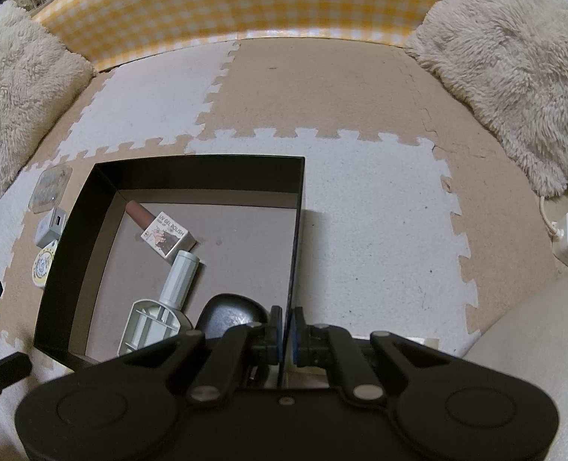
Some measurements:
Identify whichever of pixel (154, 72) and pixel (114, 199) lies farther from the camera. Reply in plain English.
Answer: As for pixel (154, 72) and pixel (114, 199), the farther away is pixel (154, 72).
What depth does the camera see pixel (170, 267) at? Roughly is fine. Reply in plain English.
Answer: The camera is separated from pixel (170, 267) by 9 inches.
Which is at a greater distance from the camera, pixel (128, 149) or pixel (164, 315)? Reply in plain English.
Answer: In this photo, of pixel (128, 149) and pixel (164, 315), the more distant one is pixel (128, 149).
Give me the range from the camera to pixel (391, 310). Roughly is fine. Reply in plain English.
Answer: The range from the camera to pixel (391, 310) is 8 inches.
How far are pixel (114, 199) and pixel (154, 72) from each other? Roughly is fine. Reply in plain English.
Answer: Pixel (114, 199) and pixel (154, 72) are 13 inches apart.
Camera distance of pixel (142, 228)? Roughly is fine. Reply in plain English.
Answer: From the viewpoint of this photo, pixel (142, 228) is 9 inches away.
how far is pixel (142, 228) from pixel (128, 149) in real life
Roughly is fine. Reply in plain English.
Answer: In the real scene, pixel (128, 149) and pixel (142, 228) are separated by 6 inches, point to point.
